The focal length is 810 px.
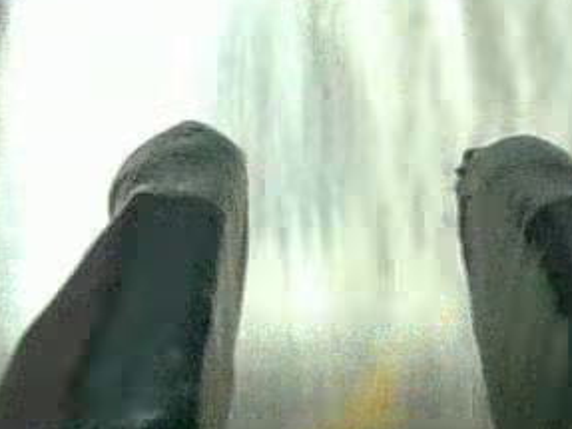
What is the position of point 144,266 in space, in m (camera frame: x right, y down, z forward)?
(-0.012, 0.004, 0.067)

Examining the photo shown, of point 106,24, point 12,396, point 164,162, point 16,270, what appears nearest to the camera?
point 12,396

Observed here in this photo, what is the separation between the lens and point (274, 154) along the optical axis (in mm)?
231

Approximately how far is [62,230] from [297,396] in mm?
73

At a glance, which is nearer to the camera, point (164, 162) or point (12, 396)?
point (12, 396)

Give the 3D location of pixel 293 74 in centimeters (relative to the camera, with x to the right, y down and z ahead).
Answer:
(0.2, -4.2, 24.4)

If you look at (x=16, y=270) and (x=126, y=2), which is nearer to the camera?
(x=16, y=270)

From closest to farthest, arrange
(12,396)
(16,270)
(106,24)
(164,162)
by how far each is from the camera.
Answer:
(12,396)
(164,162)
(16,270)
(106,24)

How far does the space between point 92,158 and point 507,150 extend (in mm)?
142

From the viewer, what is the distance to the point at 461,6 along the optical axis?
10.82 inches

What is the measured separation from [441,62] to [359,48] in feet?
0.092

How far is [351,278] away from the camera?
0.729 ft

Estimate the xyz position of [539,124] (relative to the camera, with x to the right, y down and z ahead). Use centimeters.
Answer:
(8.2, -2.9, 26.1)

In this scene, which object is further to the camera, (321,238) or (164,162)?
(321,238)

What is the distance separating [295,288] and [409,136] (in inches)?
2.45

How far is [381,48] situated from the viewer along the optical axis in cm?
25.8

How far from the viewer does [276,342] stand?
0.695 feet

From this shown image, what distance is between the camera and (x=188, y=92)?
0.759 feet

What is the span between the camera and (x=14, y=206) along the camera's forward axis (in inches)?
8.08

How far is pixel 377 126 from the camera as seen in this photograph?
244mm

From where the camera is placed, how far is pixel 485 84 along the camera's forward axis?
10.32 inches

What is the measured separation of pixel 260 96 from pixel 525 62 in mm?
96

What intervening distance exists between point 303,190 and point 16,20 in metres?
0.094
